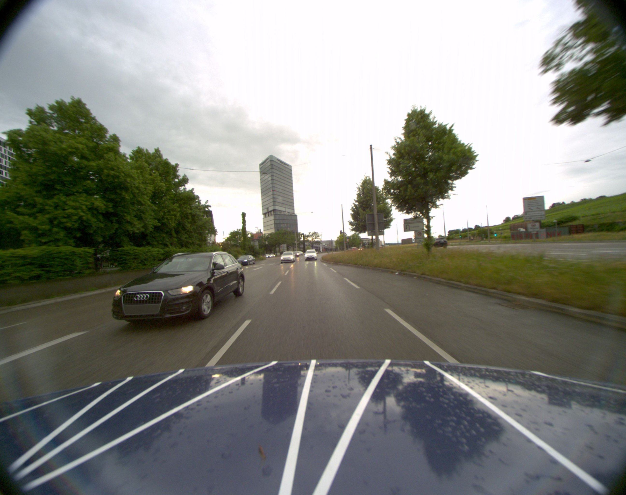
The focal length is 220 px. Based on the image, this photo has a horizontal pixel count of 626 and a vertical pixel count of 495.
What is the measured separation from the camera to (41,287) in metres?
9.81

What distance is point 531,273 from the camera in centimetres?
728

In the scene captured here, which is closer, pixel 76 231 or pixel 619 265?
pixel 619 265

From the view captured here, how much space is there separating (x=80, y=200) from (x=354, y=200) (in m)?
24.3

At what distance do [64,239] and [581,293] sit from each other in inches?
869

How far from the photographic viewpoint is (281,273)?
15677mm

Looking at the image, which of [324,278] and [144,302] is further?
[324,278]

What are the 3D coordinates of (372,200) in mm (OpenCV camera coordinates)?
(7087, -6018, 26689)

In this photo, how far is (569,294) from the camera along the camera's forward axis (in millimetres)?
4823

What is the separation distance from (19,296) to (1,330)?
458cm

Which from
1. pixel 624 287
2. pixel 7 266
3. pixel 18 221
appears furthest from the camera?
pixel 18 221

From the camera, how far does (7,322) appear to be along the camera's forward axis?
279 inches

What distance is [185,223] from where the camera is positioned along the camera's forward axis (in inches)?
975

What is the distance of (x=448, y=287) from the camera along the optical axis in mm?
8058

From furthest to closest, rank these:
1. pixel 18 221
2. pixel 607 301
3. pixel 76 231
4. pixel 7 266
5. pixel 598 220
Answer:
pixel 598 220 → pixel 76 231 → pixel 18 221 → pixel 7 266 → pixel 607 301

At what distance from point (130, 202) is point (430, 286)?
64.2 ft

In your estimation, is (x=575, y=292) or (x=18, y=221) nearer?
(x=575, y=292)

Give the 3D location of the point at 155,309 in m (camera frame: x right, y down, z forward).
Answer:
(-3.21, 1.20, 4.45)

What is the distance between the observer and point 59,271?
11054mm

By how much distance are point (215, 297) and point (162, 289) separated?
4.32 ft

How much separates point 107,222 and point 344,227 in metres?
43.6

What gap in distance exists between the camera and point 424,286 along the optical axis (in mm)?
9135

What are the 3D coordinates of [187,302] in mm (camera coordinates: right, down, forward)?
(-2660, 1101, 4601)
